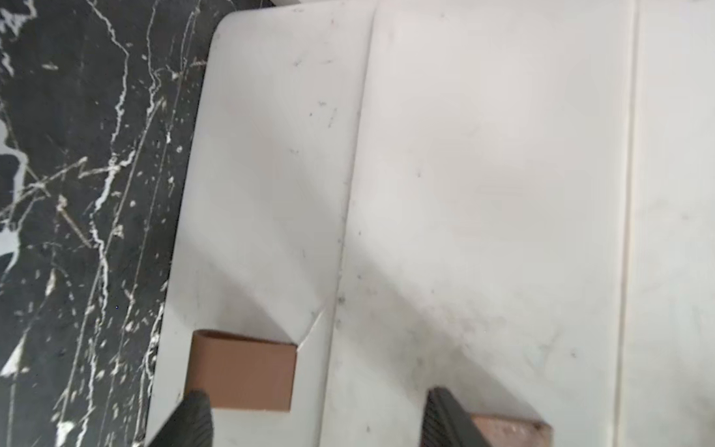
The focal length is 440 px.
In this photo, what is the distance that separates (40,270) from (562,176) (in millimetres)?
153

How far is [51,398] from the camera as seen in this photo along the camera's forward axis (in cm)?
13.8

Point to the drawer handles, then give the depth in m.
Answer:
(243, 369), 0.146 m

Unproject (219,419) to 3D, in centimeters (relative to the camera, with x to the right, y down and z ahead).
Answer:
(-4.9, 6.4, 16.0)

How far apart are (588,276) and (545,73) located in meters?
0.05

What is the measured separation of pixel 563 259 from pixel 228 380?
0.10m

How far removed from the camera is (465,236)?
12.9 cm

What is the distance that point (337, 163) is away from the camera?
0.15 m

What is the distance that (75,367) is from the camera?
0.14 meters

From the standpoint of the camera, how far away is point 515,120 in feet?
0.41

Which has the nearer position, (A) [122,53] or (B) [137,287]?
(A) [122,53]

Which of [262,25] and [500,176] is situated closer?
[500,176]

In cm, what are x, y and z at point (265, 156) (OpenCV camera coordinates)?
(-3.5, -2.4, 16.2)

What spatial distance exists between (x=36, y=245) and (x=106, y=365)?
5.1cm

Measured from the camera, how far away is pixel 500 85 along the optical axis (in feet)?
0.42

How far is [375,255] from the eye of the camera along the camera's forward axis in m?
0.14

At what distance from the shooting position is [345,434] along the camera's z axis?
14.0 centimetres
